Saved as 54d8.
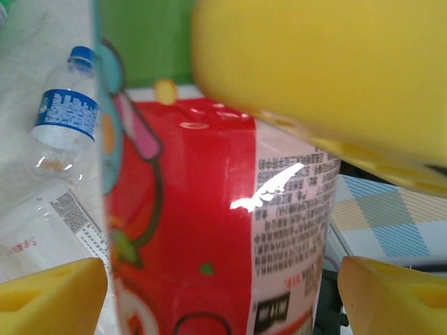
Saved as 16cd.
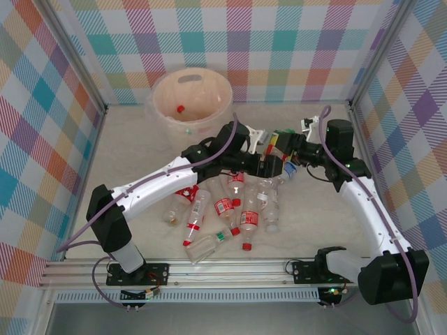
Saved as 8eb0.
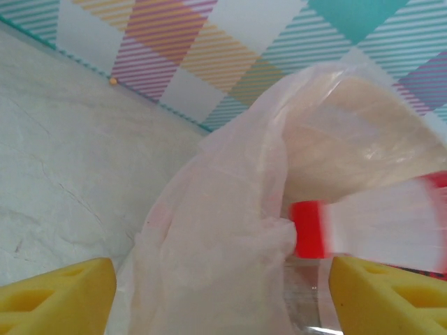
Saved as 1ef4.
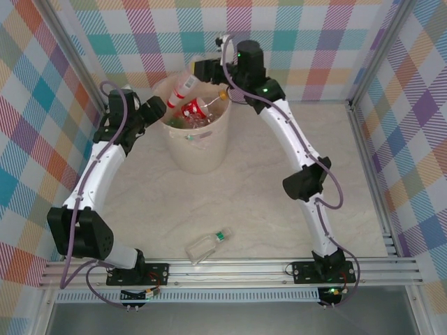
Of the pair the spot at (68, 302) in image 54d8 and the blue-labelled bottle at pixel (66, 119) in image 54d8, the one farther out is the blue-labelled bottle at pixel (66, 119) in image 54d8.
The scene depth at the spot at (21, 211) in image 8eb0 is 303 millimeters.
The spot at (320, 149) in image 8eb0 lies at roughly 240 millimeters from the camera.
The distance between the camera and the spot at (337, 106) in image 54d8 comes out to 37 millimeters.
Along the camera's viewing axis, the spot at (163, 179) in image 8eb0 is 414 millimeters out.
